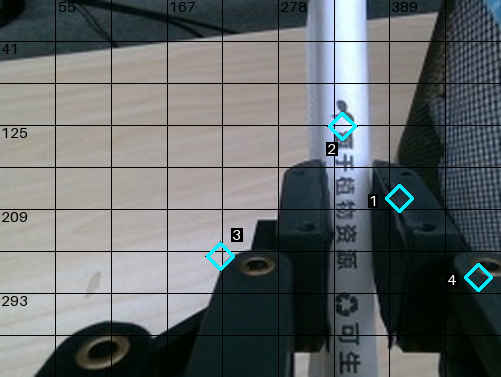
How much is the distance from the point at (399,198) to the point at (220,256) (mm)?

203

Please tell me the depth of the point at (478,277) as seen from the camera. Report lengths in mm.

65

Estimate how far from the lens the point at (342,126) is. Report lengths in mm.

105

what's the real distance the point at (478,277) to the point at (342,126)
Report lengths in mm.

51

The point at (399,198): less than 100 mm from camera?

Yes.

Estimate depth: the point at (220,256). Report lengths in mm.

278

